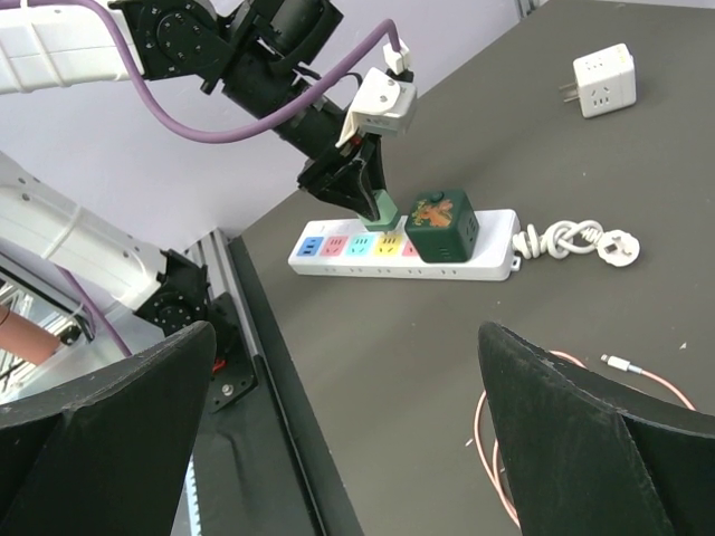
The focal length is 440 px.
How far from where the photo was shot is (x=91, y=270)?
0.46m

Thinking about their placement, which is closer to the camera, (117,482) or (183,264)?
(117,482)

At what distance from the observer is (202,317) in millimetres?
523

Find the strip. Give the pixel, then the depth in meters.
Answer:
(336,260), 0.561 meters

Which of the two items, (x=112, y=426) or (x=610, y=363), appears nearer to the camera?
(x=112, y=426)

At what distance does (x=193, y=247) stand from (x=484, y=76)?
603mm

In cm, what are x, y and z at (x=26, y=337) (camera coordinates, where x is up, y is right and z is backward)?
(-12.3, -61.2, -79.9)

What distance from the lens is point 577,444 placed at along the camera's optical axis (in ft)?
0.28

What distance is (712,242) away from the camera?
1.249 feet

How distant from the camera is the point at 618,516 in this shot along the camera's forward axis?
0.07m

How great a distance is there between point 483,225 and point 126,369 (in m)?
0.43

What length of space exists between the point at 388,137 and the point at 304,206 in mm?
185

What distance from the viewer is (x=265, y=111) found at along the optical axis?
39.3cm

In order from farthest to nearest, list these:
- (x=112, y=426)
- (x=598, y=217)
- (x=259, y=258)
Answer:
(x=259, y=258)
(x=598, y=217)
(x=112, y=426)

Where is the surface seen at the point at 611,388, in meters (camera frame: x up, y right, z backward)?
(-0.024, 0.053, -0.091)

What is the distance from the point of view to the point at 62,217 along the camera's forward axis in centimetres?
42.5

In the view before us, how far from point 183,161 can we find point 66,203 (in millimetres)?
336

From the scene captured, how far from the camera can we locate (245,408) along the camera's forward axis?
20.25 inches
